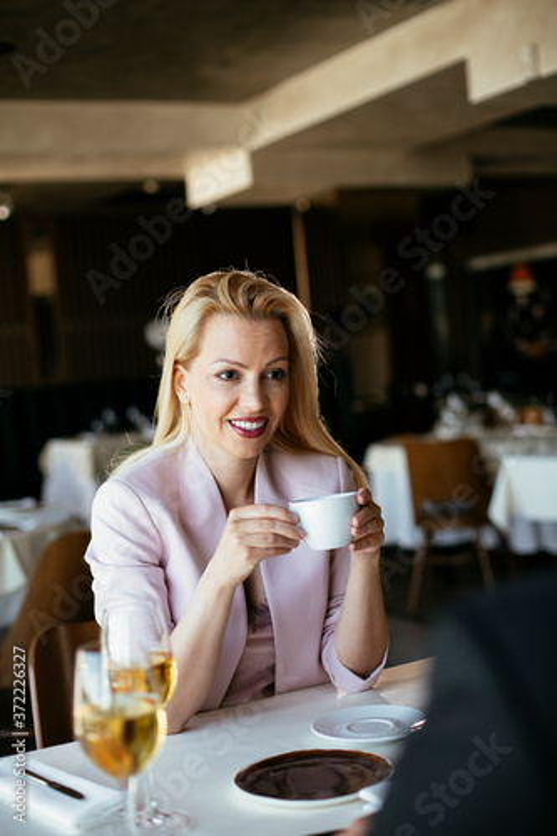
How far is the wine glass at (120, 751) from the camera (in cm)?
98.0
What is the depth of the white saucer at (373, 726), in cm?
135.1
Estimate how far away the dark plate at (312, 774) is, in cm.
118.8
